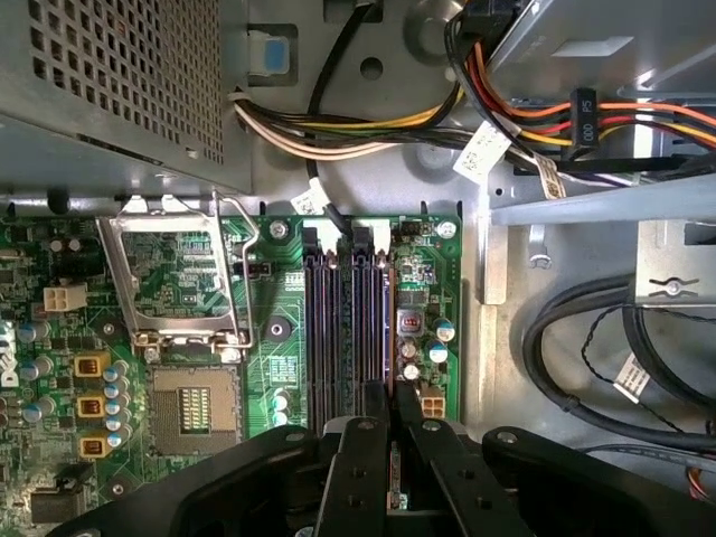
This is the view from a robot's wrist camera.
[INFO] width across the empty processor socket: 41 millimeters
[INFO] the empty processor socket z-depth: 198 millimeters
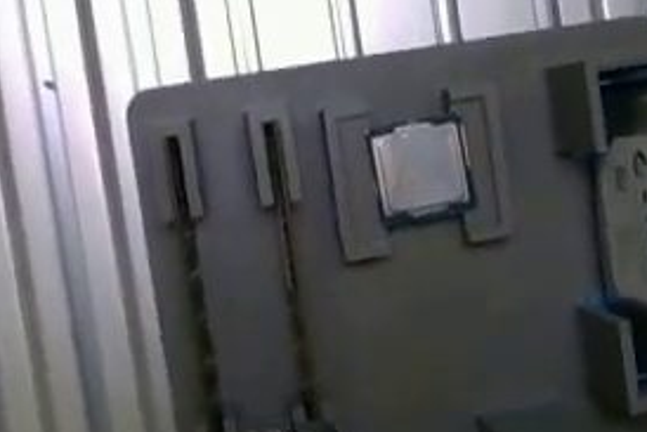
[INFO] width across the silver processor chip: 34 millimeters
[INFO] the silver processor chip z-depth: 344 millimeters
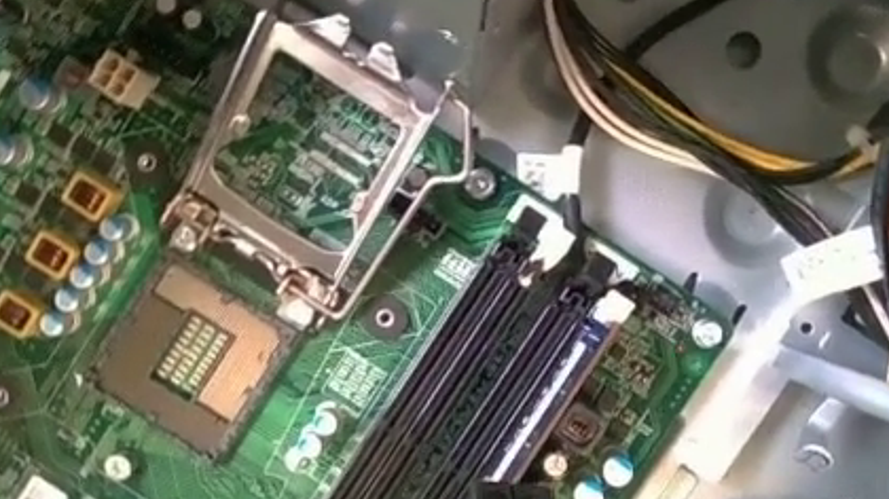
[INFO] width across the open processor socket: 41 millimeters
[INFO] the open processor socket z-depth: 223 millimeters
